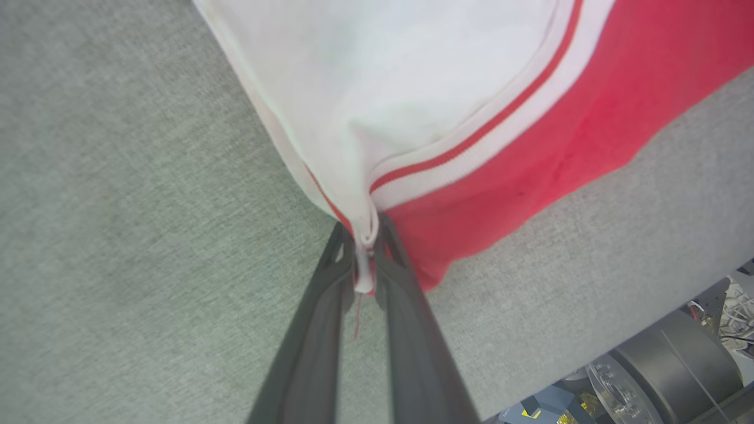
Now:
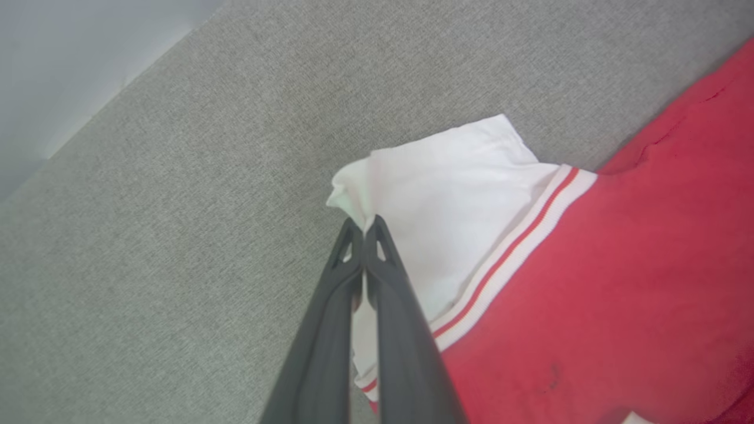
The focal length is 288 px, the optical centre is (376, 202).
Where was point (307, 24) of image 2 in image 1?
out of view
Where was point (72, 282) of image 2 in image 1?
out of view
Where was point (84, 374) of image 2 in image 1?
out of view
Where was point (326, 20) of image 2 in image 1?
out of view
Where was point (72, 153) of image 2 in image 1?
out of view
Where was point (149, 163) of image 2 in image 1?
out of view
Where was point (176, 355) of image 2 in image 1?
out of view
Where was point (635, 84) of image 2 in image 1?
out of view
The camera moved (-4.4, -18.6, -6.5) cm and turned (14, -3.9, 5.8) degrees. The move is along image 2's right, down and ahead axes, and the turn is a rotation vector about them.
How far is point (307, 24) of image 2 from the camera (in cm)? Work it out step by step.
Match in image 1: out of view, so can't triangulate
Depth ≈ 17.9 cm
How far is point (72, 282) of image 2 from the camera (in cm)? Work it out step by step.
Match in image 1: out of view, so can't triangulate
Depth ≈ 16.8 cm
